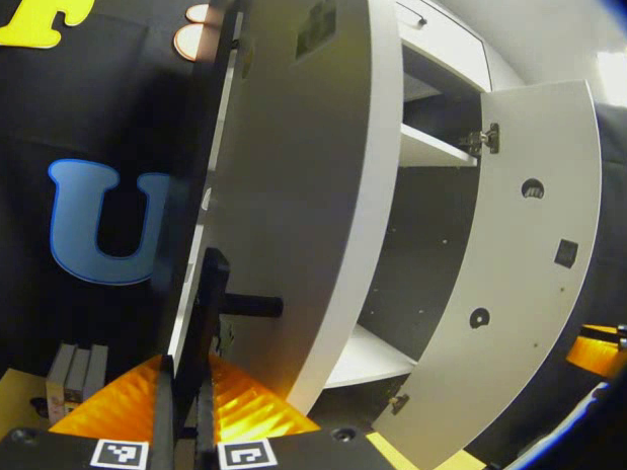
Q: Is it the point at x=112, y=230 or the point at x=170, y=385 that's closer to the camera?
A: The point at x=170, y=385.
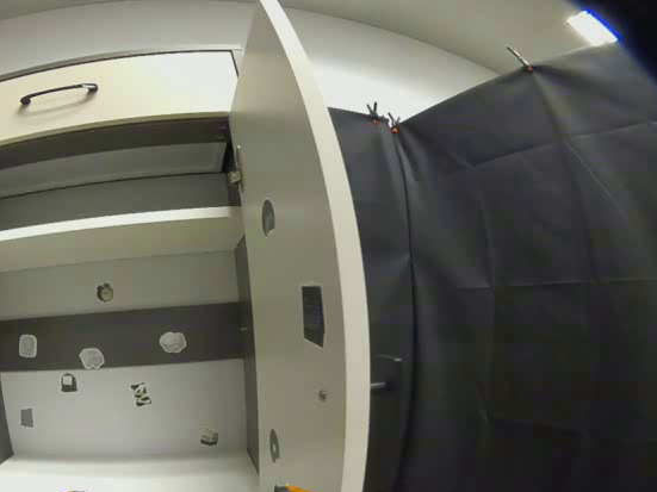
Q: Is it the point at x=143, y=76 or the point at x=483, y=423 that's closer to the camera?
A: The point at x=143, y=76.
